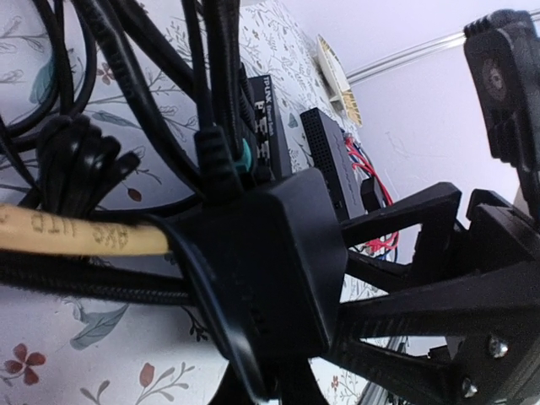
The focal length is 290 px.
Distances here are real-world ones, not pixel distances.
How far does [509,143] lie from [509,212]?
0.038 m

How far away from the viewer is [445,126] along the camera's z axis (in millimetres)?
673

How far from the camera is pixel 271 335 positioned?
7.1 centimetres

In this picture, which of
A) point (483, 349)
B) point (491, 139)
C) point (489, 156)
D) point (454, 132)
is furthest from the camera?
point (454, 132)

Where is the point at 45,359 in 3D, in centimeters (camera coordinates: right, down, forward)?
(-8.0, 5.7, 7.0)

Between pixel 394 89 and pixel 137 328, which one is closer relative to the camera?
pixel 137 328

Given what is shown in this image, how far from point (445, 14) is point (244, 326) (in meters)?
0.863

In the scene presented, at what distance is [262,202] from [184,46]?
0.185 meters

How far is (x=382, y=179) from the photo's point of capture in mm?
761

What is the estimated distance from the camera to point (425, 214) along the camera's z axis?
0.408 ft

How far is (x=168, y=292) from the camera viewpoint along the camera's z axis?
0.068 metres

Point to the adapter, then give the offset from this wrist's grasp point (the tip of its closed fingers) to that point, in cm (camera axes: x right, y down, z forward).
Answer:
(270, 270), offset (0.0, -3.5, -2.7)

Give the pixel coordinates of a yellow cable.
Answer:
(76, 233)

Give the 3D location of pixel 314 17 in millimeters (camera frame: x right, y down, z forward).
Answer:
(108, -420, 570)

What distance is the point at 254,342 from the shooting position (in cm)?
7.3

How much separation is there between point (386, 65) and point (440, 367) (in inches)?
34.27

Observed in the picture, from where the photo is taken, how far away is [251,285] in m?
0.068

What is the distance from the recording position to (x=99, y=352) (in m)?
0.090

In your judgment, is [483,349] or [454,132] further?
[454,132]
